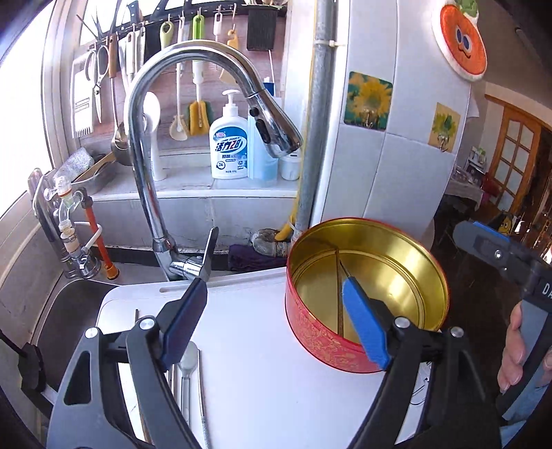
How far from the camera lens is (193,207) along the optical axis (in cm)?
42.0

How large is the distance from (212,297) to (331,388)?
235mm

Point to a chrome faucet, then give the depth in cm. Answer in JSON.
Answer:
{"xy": [136, 135], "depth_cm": 21.7}

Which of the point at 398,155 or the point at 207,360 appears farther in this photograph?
the point at 398,155

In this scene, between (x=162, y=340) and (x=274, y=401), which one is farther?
(x=274, y=401)

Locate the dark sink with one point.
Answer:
(69, 311)

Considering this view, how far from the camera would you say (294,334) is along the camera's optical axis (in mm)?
282

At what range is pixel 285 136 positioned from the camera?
23.3 cm

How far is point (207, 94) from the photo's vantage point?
36.4cm

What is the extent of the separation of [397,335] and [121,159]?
627mm

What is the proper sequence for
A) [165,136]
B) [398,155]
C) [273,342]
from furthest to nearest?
[165,136], [398,155], [273,342]

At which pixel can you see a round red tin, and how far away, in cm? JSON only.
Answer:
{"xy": [321, 340], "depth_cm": 22.1}

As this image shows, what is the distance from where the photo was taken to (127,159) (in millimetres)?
432

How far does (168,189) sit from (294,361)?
40.0 centimetres

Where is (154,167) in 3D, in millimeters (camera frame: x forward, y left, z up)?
(423, 276, 136)

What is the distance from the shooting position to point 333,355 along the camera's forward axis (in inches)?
8.60

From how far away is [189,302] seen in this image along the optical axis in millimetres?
90

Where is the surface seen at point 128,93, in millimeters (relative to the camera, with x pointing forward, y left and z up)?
(177, 180, 165)

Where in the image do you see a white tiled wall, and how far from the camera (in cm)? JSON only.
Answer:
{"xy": [397, 155], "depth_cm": 30.7}

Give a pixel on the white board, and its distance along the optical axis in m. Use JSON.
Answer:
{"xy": [262, 373], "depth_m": 0.230}

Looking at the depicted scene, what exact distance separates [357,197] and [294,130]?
0.18 metres

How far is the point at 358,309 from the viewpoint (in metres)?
0.09

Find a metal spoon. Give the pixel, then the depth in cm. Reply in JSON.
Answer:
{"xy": [189, 363], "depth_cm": 23.0}
